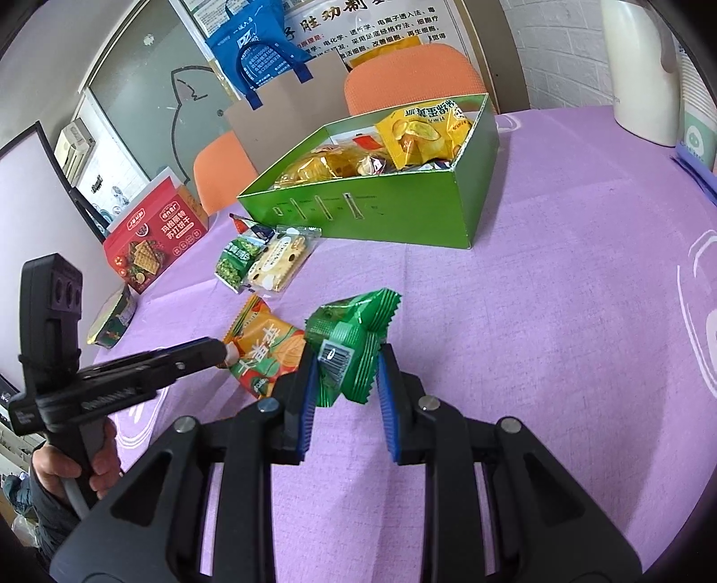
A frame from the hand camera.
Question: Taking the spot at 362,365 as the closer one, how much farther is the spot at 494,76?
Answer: The spot at 494,76 is 567 mm farther back.

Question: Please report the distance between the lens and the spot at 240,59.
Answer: Looks like 635 mm.

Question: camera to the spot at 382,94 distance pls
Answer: 567 mm from the camera.

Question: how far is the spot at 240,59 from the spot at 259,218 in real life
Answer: Approximately 751 mm.

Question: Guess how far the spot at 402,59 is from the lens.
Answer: Looks like 511 mm.

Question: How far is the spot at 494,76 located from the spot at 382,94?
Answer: Around 531 mm.

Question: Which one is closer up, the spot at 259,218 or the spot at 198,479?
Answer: Looks like the spot at 198,479.

